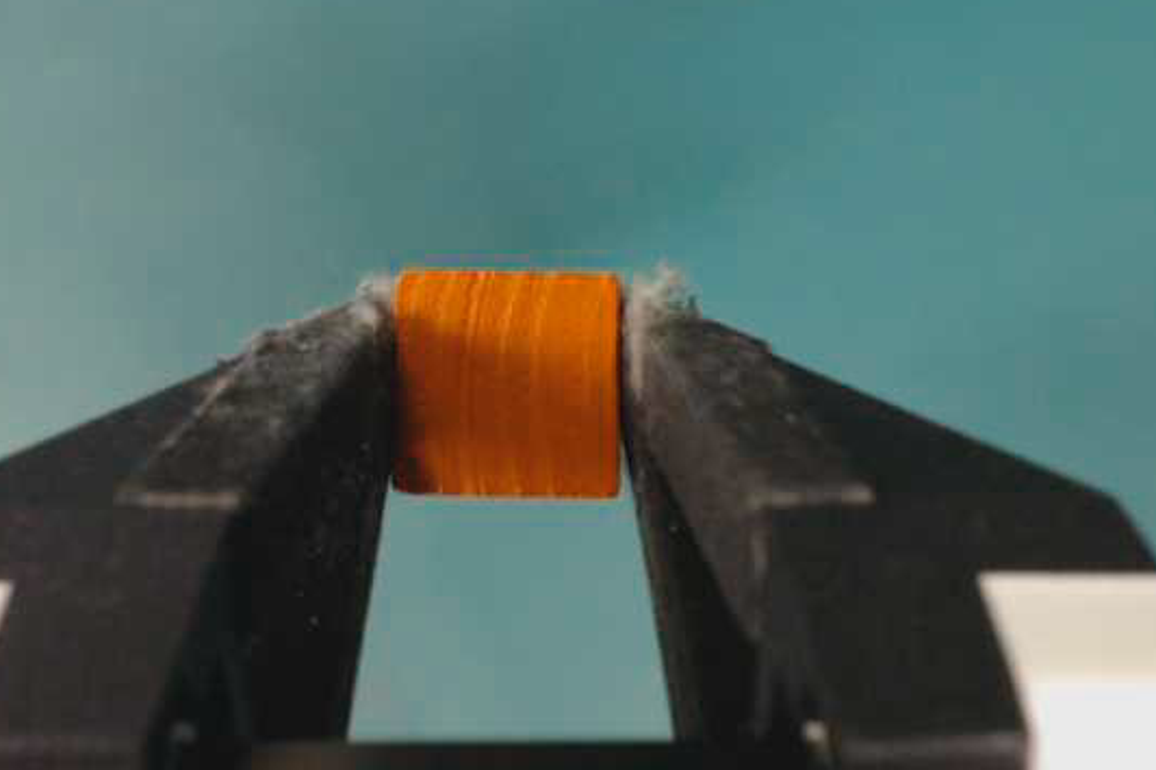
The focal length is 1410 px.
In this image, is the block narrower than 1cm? No
